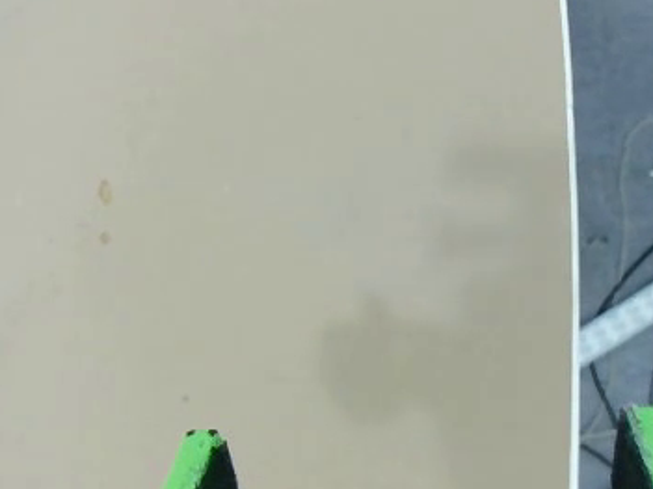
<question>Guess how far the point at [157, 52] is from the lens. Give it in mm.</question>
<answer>317 mm.</answer>
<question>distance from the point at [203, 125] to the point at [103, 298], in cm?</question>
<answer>9.9 cm.</answer>
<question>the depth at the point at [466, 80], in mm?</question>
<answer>296 mm.</answer>
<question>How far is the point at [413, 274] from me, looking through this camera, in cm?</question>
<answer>30.4 cm.</answer>
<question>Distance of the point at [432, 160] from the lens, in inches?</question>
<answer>11.8 in.</answer>
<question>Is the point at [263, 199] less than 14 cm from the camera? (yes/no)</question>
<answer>No.</answer>
